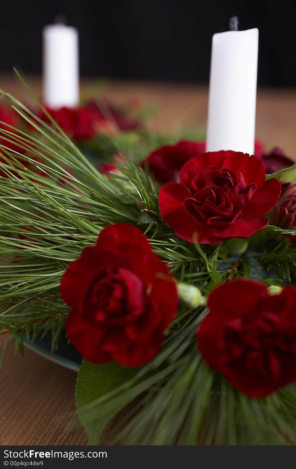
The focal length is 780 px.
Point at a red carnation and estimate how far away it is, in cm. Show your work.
Pixel: (119, 298)
Endpoints: (118, 361), (120, 224)
Size in pixels = sqrt((120 - 118)^2 + (361 - 224)^2) = 137 px
Real size ≈ 4.9 cm
Depth = focal length * real size / size in pixels = 780 * 4.9 / 137 = 27.9 cm
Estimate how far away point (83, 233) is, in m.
0.347
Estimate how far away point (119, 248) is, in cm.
28.0
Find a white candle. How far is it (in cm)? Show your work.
Pixel: (232, 92)
Endpoints: (229, 149), (236, 31)
Size in pixels = sqrt((236 - 229)^2 + (149 - 31)^2) = 118 px
Real size ≈ 6.0 cm
Depth = focal length * real size / size in pixels = 780 * 6.0 / 118 = 39.7 cm
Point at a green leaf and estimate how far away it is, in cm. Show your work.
Pixel: (97, 389)
Endpoints: (90, 442), (107, 363)
Size in pixels = sqrt((107 - 90)^2 + (442 - 363)^2) = 81 px
Real size ≈ 3.1 cm
Depth = focal length * real size / size in pixels = 780 * 3.1 / 81 = 29.9 cm
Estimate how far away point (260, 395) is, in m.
0.271
